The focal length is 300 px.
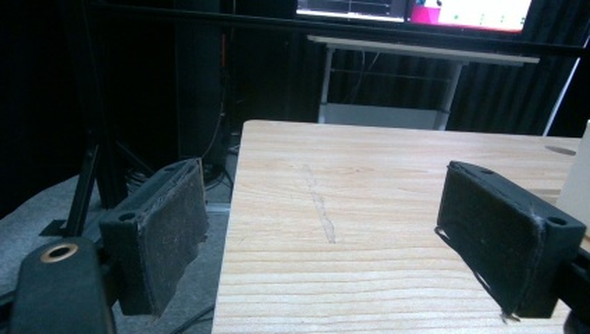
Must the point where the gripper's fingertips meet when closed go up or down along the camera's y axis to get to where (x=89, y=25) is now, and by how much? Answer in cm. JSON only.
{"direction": "up", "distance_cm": 36.9}

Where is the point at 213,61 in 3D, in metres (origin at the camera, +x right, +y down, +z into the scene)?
(-0.332, -0.434, 1.248)

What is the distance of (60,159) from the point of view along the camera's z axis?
3.917ft

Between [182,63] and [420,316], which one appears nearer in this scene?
[420,316]

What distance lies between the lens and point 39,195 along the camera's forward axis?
1.206m

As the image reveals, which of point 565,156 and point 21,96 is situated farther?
point 21,96

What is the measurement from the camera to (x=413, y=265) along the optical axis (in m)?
0.234

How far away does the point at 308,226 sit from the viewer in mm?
269

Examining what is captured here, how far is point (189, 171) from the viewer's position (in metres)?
0.088

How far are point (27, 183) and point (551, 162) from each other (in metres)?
1.543

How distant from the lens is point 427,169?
0.401m

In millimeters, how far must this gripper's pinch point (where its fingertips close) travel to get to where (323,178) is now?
240

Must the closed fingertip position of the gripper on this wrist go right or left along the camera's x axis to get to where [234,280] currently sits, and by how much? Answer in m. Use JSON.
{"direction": "left", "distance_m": 0.052}

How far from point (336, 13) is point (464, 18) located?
51.4 cm

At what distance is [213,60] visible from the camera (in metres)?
1.245

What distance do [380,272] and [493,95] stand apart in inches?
72.16

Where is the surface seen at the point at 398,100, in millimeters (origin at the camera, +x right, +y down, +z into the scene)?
(577, -361, 1651)

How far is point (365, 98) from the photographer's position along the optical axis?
1.639 meters

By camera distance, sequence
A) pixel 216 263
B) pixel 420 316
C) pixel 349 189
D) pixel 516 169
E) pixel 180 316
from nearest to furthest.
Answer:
pixel 420 316 → pixel 349 189 → pixel 516 169 → pixel 180 316 → pixel 216 263

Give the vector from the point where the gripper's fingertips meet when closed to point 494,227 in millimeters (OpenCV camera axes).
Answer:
(42, 9, -35)

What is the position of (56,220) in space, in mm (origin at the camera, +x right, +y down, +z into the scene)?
(-862, 197, 1085)

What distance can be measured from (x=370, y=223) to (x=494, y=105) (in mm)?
1806

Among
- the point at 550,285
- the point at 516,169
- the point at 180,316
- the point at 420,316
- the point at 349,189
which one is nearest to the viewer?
the point at 550,285

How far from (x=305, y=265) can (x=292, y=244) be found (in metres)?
0.024

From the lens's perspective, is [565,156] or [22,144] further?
[22,144]

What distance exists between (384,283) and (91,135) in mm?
975

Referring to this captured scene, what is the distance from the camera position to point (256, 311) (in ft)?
0.614
